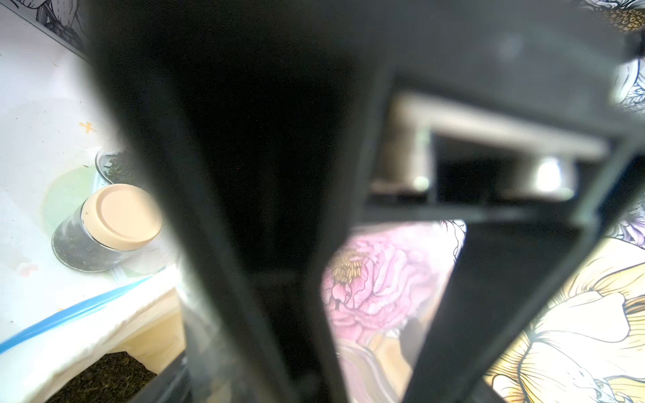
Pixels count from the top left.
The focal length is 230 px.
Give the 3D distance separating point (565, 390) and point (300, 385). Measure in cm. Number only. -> 41.6
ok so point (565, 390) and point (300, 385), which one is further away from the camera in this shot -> point (565, 390)
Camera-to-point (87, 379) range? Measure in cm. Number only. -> 25.0
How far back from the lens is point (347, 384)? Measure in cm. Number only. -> 34.4
